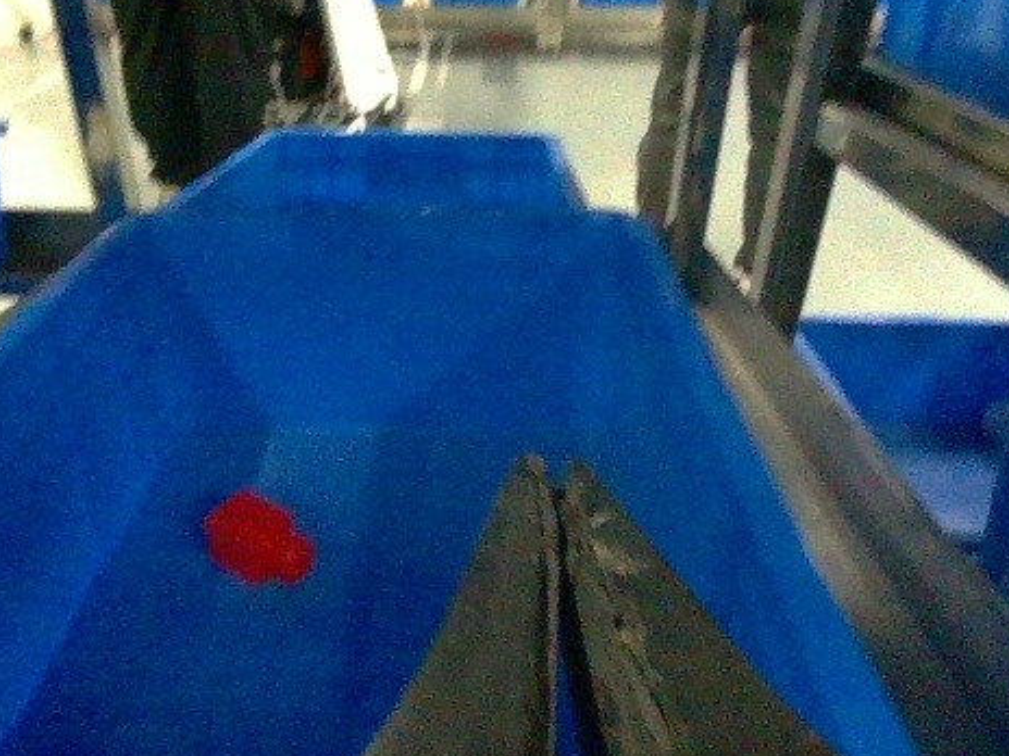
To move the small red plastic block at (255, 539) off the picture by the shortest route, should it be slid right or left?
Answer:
Left
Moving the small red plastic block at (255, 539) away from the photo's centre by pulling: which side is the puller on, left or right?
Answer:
Left
